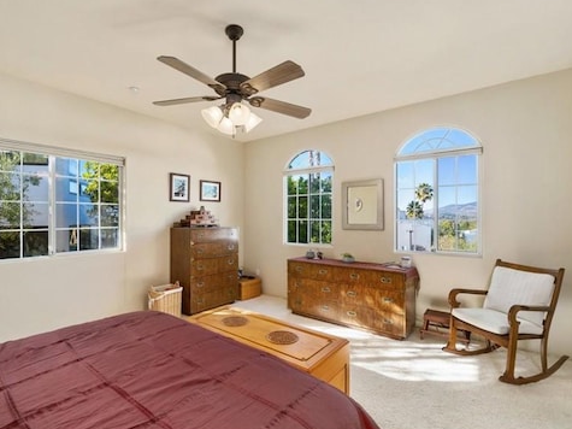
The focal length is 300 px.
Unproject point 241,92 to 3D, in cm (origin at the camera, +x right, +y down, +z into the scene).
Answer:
(-31, -84, 211)

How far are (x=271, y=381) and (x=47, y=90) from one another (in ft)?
12.2

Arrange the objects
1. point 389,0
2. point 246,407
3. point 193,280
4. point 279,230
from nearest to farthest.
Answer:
1. point 246,407
2. point 389,0
3. point 193,280
4. point 279,230

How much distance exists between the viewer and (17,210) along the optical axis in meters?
3.04

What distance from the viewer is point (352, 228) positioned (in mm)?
4284

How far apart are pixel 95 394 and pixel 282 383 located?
760 mm

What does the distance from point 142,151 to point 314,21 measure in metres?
2.84

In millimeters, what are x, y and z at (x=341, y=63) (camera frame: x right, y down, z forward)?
(489, -1354, 2802)

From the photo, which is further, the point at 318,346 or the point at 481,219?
the point at 481,219

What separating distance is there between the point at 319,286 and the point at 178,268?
1.97m

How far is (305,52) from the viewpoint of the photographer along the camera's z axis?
8.57 feet

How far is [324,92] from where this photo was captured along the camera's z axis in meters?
3.41

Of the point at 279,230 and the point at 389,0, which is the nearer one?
the point at 389,0

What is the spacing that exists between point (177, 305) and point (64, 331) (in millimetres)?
2254

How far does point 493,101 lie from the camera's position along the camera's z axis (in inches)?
132

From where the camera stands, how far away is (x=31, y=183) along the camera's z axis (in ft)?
10.3

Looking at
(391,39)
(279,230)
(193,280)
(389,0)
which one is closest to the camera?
(389,0)

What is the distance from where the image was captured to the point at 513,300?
9.63 ft

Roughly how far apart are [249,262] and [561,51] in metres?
4.58

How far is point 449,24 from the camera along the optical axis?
230 cm

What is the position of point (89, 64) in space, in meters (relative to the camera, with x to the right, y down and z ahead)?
(-1.79, -1.36, 2.71)

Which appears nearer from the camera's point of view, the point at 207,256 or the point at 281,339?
the point at 281,339

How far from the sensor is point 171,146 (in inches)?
171
